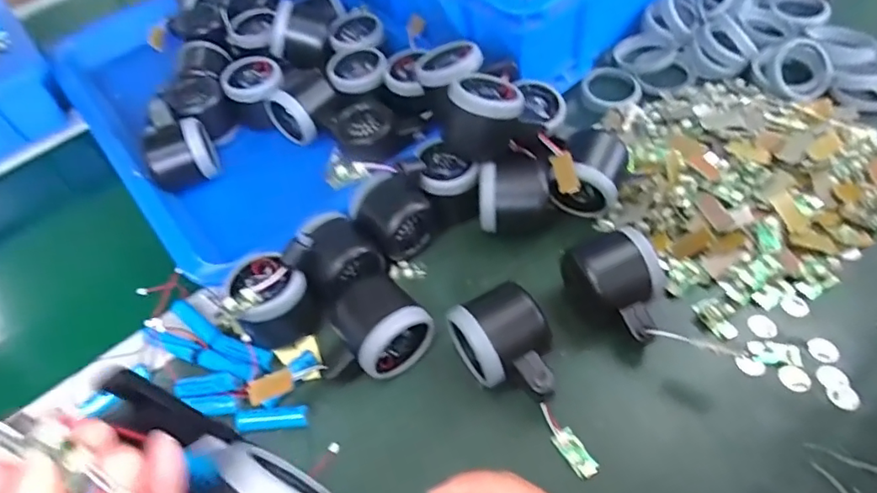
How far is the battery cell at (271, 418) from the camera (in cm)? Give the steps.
Edges: (234, 422), (307, 416)
Actual size ≈ 5.2 cm
Size in the image = √((307 - 234)² + (422 - 416)²) = 73 px
Focal length ≈ 540 px
Distance from the camera = focal length · actual size / size in the image = 540 · 5.2 / 73 = 38.5 cm
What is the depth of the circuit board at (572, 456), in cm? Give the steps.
Edges: (557, 430), (592, 476)
Actual size ≈ 3.8 cm
Size in the image = √((592 - 557)² + (476 - 430)²) = 58 px
Distance from the camera = focal length · actual size / size in the image = 540 · 3.8 / 58 = 35.4 cm
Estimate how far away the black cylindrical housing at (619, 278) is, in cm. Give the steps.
Edges: (635, 229), (635, 340)
Actual size ≈ 8.0 cm
Size in the image = 340 - 229 = 111 px
Distance from the camera = focal length · actual size / size in the image = 540 · 8.0 / 111 = 38.9 cm
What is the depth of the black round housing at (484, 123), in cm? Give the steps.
Edges: (443, 128), (536, 128)
Actual size ≈ 7.6 cm
Size in the image = 536 - 443 = 93 px
Distance from the camera = focal length · actual size / size in the image = 540 · 7.6 / 93 = 44.1 cm
